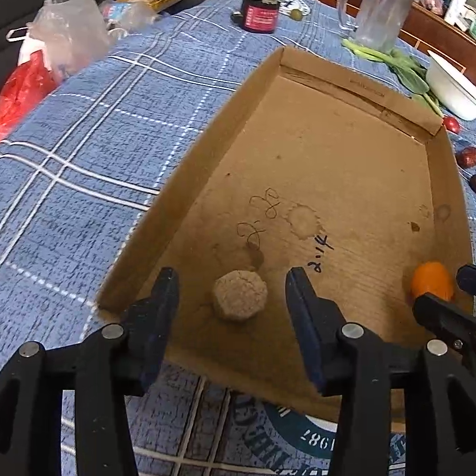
Operator: To centre the shallow cardboard box at [314, 151] in the shot, which way should the camera pan, left or right?
A: right
B: left
Robot: A
Operator: If you stood in front of the camera looking at it, would the shallow cardboard box at [314, 151] be on your left?
A: yes
B: no
Robot: A
